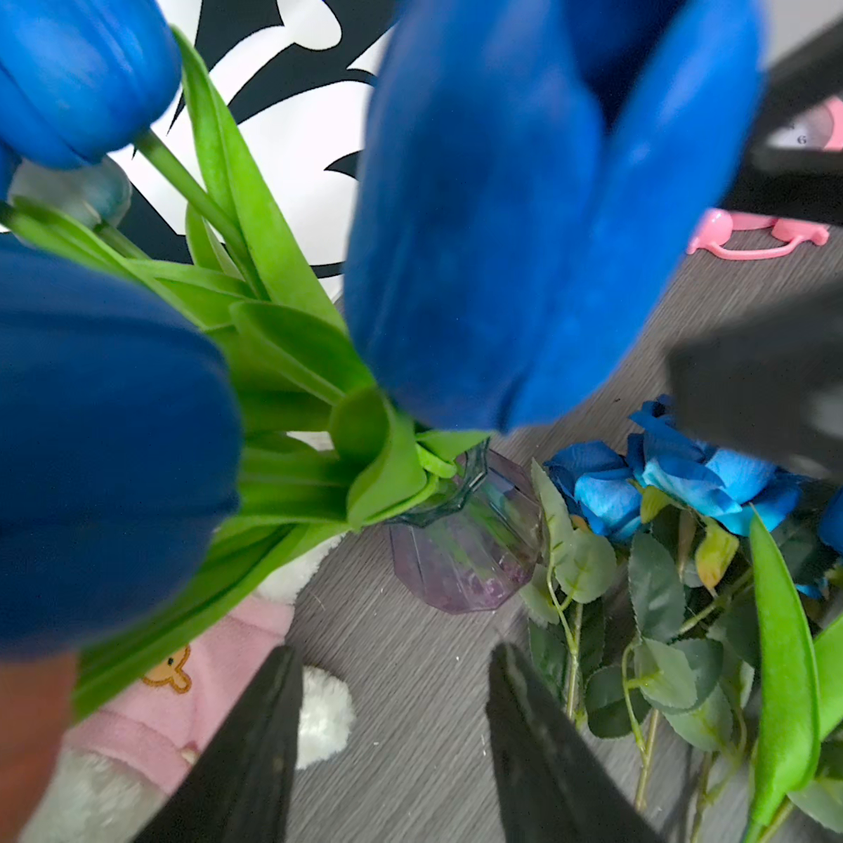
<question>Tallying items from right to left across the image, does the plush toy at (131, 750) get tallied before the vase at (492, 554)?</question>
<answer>No.</answer>
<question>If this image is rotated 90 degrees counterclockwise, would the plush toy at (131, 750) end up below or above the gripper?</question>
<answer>Below.</answer>
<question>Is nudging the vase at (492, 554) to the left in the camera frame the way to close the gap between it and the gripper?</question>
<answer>Yes.</answer>
